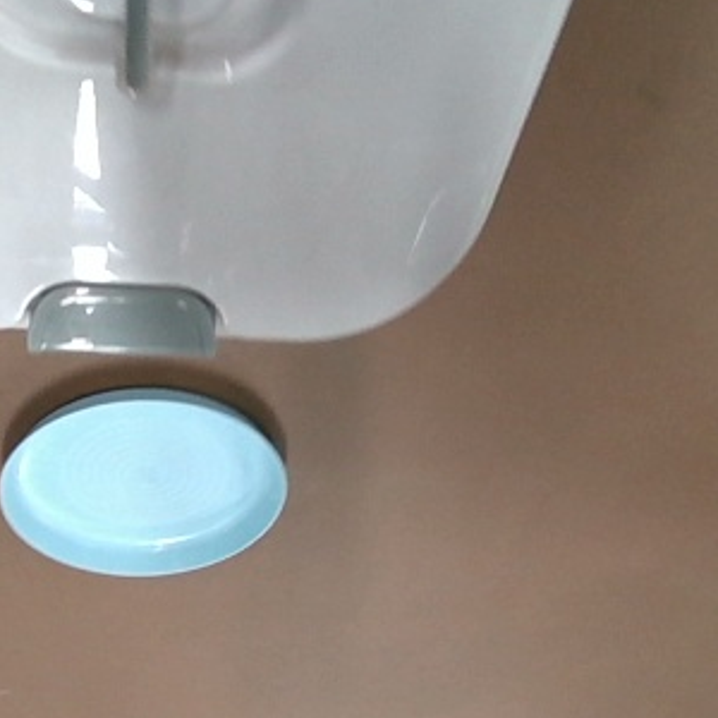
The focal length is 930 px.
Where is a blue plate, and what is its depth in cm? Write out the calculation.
Position in the image: (140, 482)
Edges: (1, 482), (286, 482)
Span in the image = 286 - 1 = 285 px
Physical span: about 18.5 cm
Distance from the camera = focal length * physical span / span in the image = 930 * 18.5 / 285 = 60.4 cm
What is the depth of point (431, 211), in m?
0.30
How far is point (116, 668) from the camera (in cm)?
81.8
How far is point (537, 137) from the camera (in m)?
0.46
